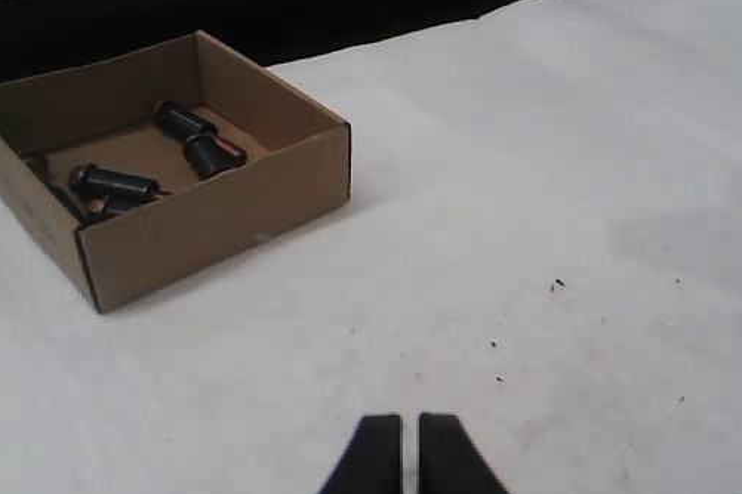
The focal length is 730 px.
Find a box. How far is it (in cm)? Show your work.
Position in the image: (208, 221)
Endpoints: (12, 211), (291, 84)
Size in pixels = √((291 − 12)² + (211 − 84)²) = 307 px
True size ≈ 15.7 cm
Distance = focal length × true size ÷ size in pixels = 730 × 15.7 ÷ 307 = 37.3 cm
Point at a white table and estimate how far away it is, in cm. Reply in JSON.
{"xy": [636, 392], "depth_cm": 31.6}
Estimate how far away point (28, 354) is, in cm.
31.3
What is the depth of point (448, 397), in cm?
30.8
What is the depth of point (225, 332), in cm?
32.9
